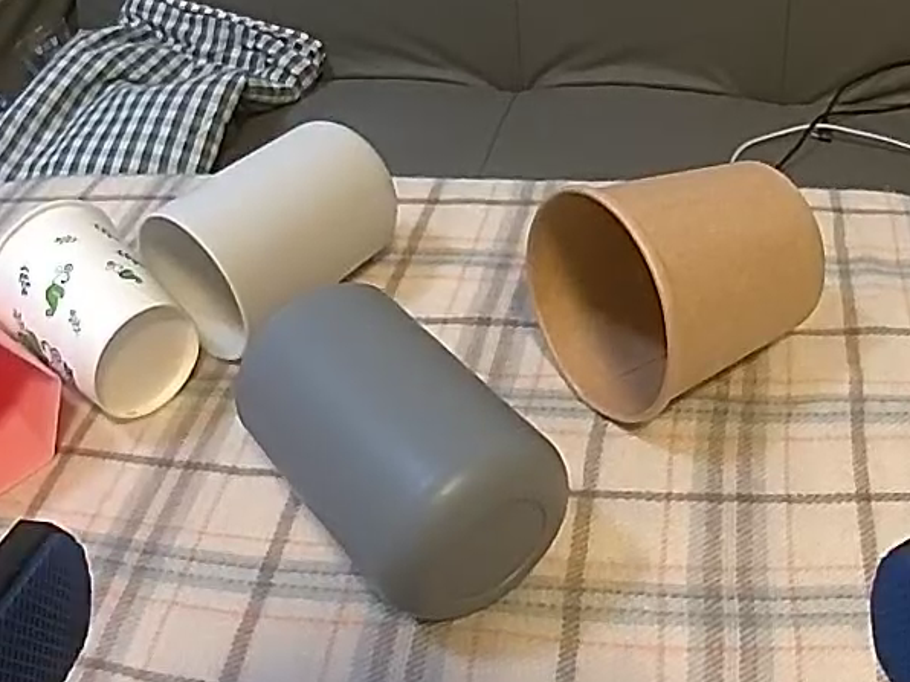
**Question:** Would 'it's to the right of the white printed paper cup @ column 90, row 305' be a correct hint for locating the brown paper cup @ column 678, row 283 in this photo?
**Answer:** yes

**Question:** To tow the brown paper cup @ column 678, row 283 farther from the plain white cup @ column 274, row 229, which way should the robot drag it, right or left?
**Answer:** right

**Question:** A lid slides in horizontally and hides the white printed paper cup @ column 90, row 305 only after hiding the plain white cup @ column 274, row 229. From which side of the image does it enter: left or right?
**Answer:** right

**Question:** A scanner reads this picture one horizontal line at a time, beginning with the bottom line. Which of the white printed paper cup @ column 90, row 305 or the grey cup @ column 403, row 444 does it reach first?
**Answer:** the grey cup

